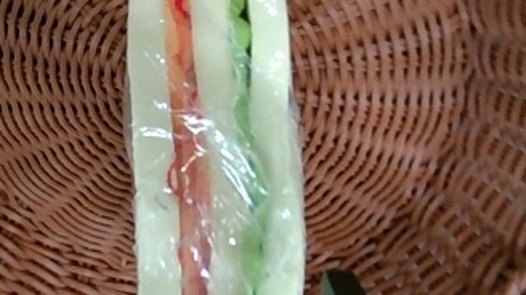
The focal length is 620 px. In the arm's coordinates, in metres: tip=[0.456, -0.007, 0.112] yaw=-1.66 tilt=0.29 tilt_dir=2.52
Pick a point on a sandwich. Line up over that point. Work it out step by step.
Sandwich: pixel (210, 201)
Where the gripper would land: (154, 244)
Gap right in the picture ≈ 0.015 m
Gap up in the picture ≈ 0.010 m
Picture right, in the arm's axes = (cos(yaw), sin(yaw)) = (cos(-1.66), sin(-1.66)) = (-0.089, -0.996)
Picture up, in the arm's axes = (-sin(yaw), cos(yaw)) = (0.996, -0.089)
Move = gap right * picture right + gap up * picture up = 0.015 * (-0.089, -0.996) + 0.010 * (0.996, -0.089) = (0.009, -0.016) m
New position = tip + move = (0.456, -0.007) + (0.009, -0.016) = (0.465, -0.023) m
Distance to move = sqrt(0.009^2 + (-0.016)^2) = 0.018 m
Already lined up (within 0.02 m)? 0.018 < 0.02, so yes
